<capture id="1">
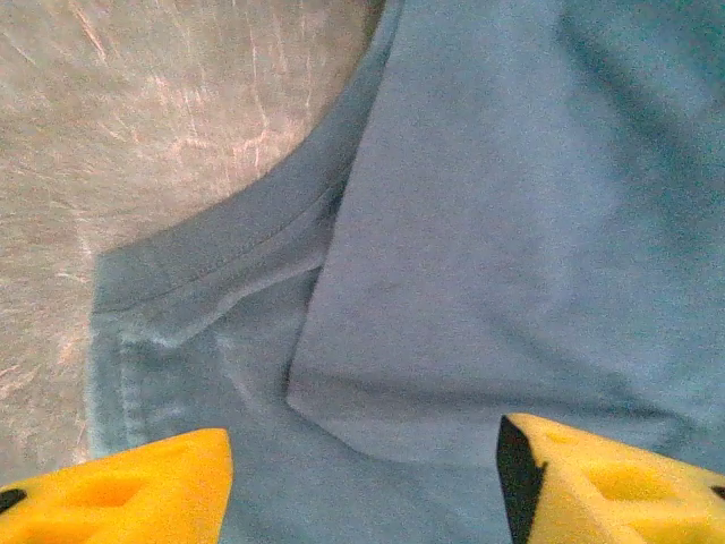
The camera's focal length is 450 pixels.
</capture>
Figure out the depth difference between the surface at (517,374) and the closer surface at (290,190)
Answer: 25 millimetres.
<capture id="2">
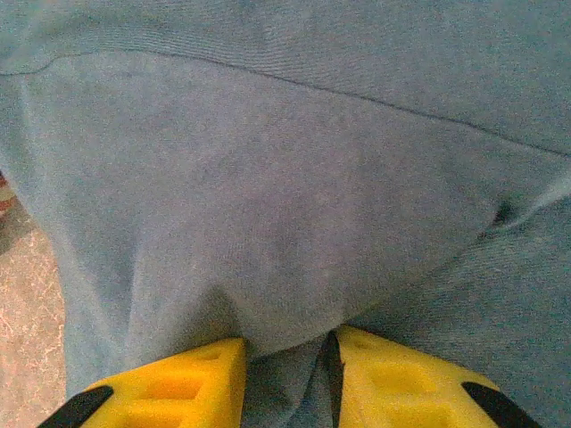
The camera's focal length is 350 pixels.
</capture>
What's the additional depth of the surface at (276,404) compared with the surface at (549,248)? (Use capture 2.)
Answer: 29 millimetres.
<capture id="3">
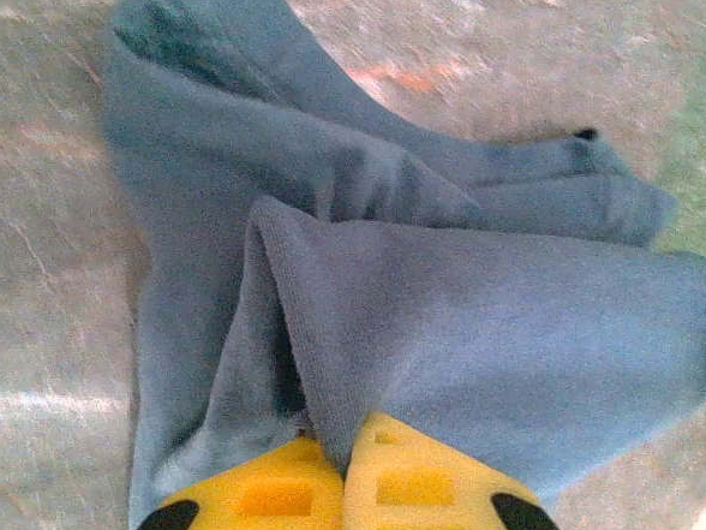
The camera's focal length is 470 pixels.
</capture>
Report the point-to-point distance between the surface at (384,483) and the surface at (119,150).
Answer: 107 millimetres.
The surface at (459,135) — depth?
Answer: 182 millimetres.
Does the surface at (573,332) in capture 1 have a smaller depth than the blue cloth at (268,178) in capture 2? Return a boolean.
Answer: False
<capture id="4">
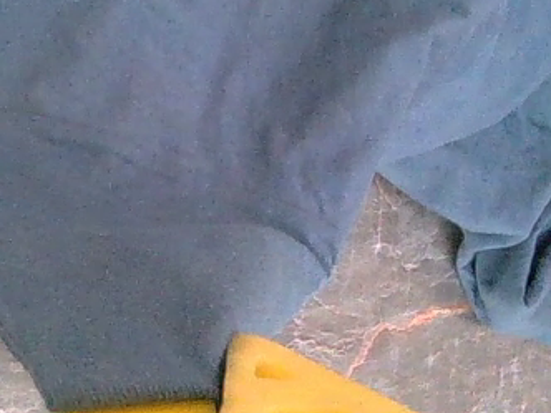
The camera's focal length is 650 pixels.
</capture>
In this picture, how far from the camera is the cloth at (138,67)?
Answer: 219 millimetres.
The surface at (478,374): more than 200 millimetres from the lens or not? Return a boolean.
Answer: True
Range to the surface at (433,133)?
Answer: 288 millimetres.
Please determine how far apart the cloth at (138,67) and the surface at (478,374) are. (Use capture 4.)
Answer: 275 millimetres.
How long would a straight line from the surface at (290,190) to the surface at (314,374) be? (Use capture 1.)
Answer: 69 millimetres.
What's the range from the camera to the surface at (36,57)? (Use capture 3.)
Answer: 109 millimetres.
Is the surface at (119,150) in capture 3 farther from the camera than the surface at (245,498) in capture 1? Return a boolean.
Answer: False
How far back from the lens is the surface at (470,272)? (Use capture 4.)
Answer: 364 millimetres.
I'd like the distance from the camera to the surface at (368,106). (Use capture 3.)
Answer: 157 millimetres.
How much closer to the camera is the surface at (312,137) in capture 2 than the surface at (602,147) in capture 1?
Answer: 100 millimetres.
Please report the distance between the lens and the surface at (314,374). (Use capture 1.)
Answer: 170 millimetres.
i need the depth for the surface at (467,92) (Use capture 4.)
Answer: 281 millimetres.
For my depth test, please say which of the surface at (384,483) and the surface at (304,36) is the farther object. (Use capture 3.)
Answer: The surface at (304,36).
